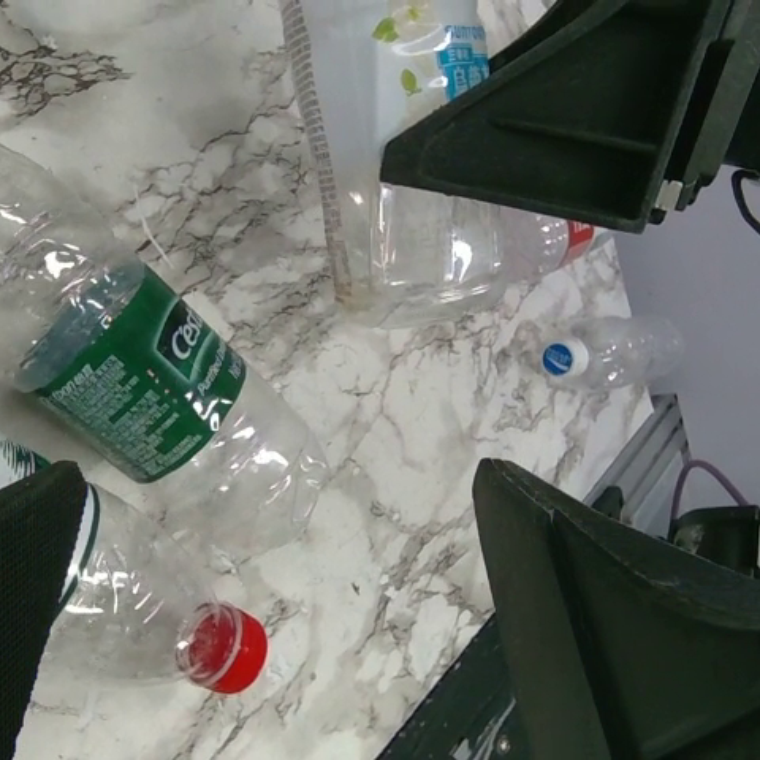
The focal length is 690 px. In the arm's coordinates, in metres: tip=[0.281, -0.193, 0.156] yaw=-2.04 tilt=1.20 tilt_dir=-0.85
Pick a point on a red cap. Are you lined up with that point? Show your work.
Red cap: pixel (227, 648)
Going straight down, the gripper lands at: (6, 486)
Offset right in the image ≈ 0.071 m
Offset up in the image ≈ -0.061 m
Image right, in the arm's axes = (cos(yaw), sin(yaw)) = (cos(-2.04), sin(-2.04)) = (-0.452, -0.892)
Image up, in the arm's axes = (-sin(yaw), cos(yaw)) = (0.892, -0.452)
Move = offset right × image right + offset up × image up = 0.071 × (-0.452, -0.892) + (-0.061) × (0.892, -0.452) = (-0.087, -0.036) m
Target = tip + move = (0.281, -0.193) + (-0.087, -0.036) = (0.194, -0.229) m
Distance to move = √((-0.087)² + (-0.036)²) = 0.094 m
Lined up (within 0.02 m)? 0.094 ≥ 0.02, so no
